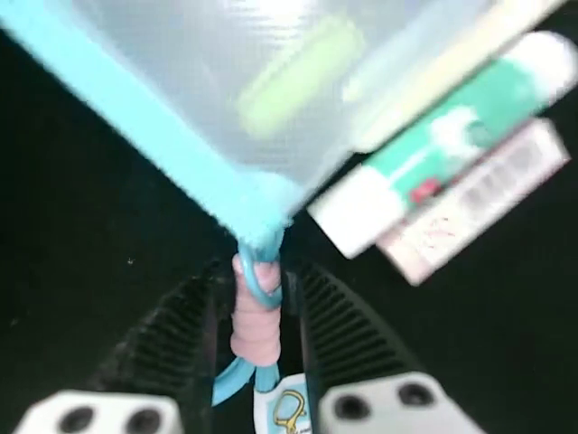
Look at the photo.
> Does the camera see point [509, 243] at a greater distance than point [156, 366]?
Yes
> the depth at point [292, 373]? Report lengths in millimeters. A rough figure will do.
Approx. 147 mm
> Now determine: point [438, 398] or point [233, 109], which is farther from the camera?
Point [233, 109]
